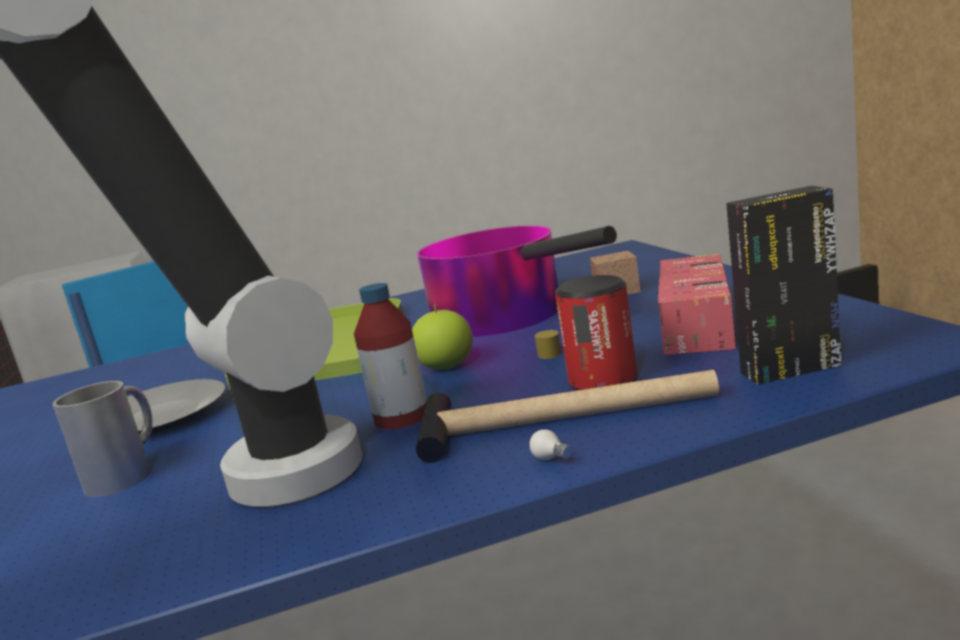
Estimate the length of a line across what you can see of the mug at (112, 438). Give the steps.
Actual span ≈ 11.7 cm
Edge pixels: (93, 384), (130, 487)
Apparent span = √((130 − 93)² + (487 − 384)²) = 109 px
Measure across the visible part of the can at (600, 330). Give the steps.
Actual span ≈ 7.1 cm
Edge pixels: (562, 336), (631, 326)
Apparent span = √((631 − 562)² + (336 − 326)²) = 70 px
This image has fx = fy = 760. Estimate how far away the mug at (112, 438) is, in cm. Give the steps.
Distance from the camera = focal length × actual span / apparent span = 760 × 11.7 / 109 = 81.6 cm
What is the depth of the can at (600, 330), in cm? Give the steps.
Distance from the camera = focal length × actual span / apparent span = 760 × 7.1 / 70 = 77.1 cm
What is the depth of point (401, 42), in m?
3.40
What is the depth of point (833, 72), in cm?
316.0
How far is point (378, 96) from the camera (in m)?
3.48
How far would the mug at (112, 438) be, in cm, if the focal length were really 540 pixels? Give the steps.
Distance from the camera = focal length × actual span / apparent span = 540 × 11.7 / 109 = 58.0 cm
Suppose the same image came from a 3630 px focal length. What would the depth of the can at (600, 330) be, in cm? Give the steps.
Distance from the camera = focal length × actual span / apparent span = 3630 × 7.1 / 70 = 368.2 cm
